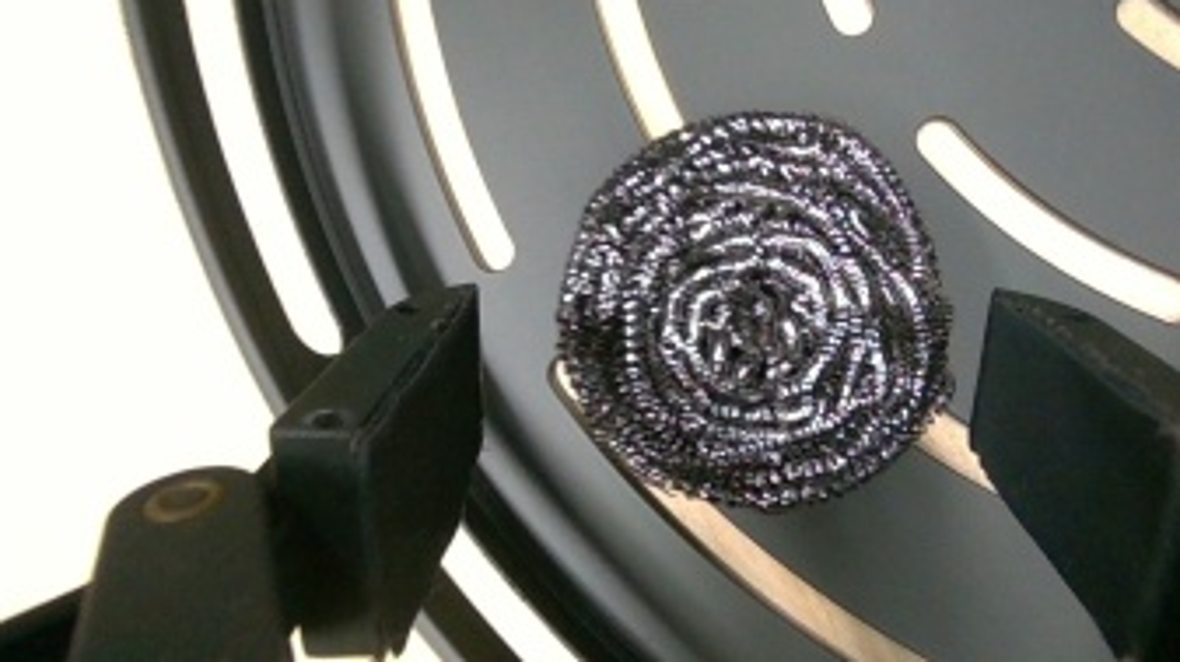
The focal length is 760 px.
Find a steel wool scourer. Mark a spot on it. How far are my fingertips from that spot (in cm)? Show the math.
Where the fingertips would meet: pixel (713, 320), depth ≈ 11.2 cm
Steel wool scourer: pixel (754, 309), depth ≈ 10.4 cm
Forward = object depth − fingertip depth = 10.4 − 11.2 = -0.8 cm
Right of the fingertips ≈ 0.5 cm
Down from the fingertips ≈ -0.2 cm
Straight-line distance = √(forward² + right² + down²) = √((-0.8)² + 0.5² + (-0.2)²) = 1.0 cm
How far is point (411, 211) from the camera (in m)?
0.152
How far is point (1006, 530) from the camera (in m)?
0.136
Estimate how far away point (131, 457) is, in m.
0.162
